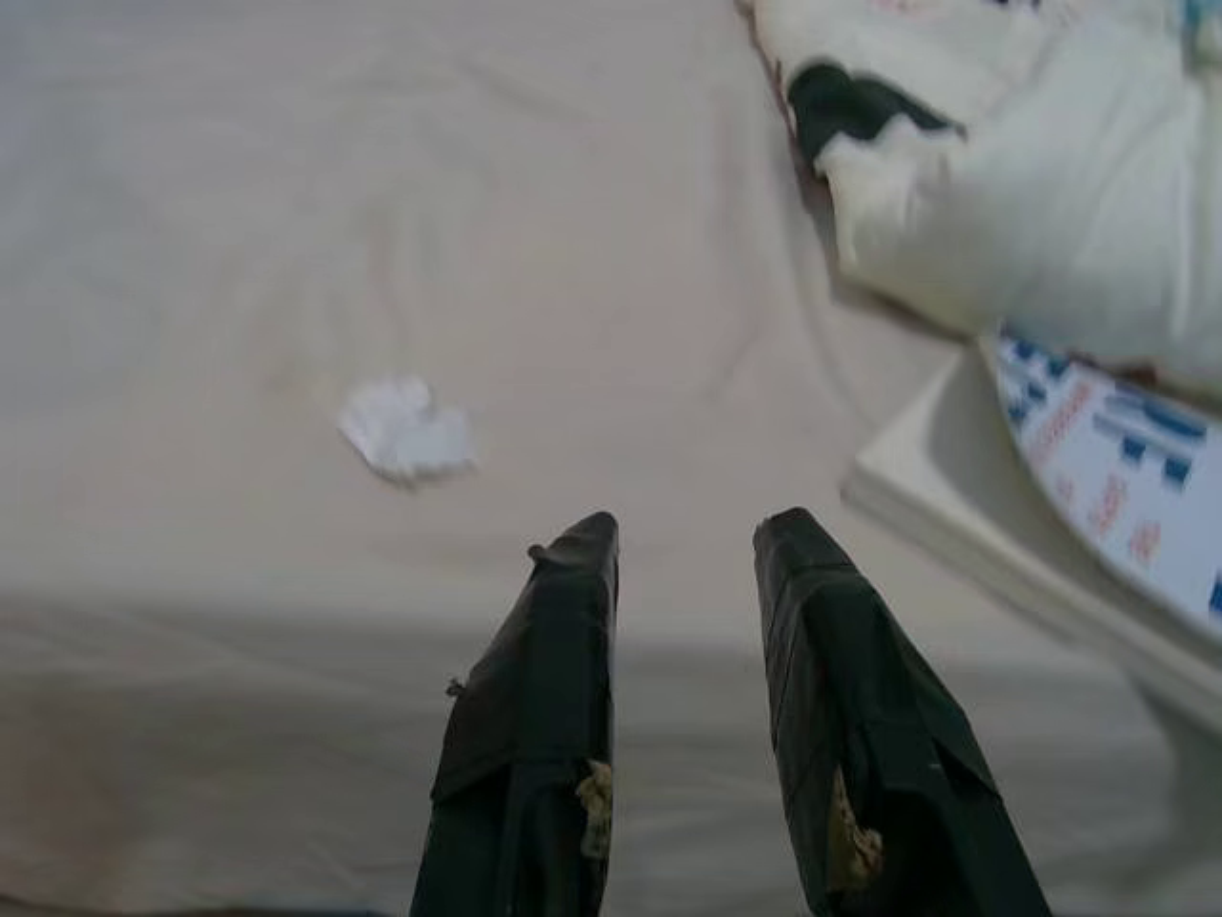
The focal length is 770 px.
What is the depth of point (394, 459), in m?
0.336
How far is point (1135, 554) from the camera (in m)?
0.281
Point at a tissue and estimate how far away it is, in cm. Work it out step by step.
Position in the image: (407, 428)
Edges: (351, 445), (465, 414)
Apparent size = √((465 − 351)² + (445 − 414)²) = 118 px
Physical size ≈ 5.2 cm
Distance from the camera = focal length × physical size / apparent size = 770 × 5.2 / 118 = 33.9 cm
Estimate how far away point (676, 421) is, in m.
0.362
